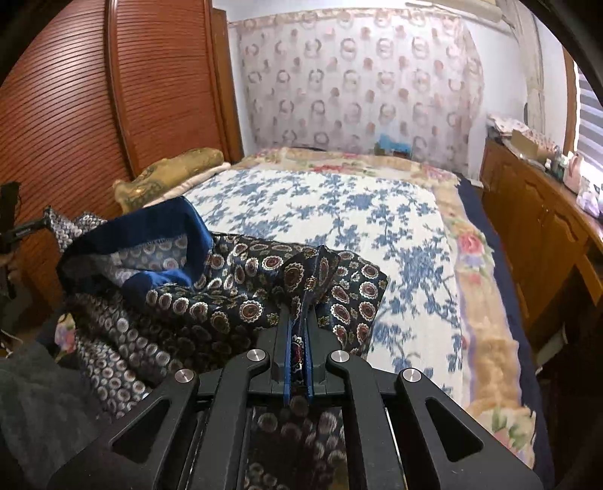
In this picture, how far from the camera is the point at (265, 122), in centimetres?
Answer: 210.5 cm.
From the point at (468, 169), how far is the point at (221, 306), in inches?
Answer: 90.9 in.
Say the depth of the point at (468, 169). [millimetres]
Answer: 1584 mm.
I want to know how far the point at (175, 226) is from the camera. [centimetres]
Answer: 17.4 cm.
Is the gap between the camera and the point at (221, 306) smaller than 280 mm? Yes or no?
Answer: Yes.
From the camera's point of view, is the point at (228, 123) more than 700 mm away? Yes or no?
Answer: Yes.
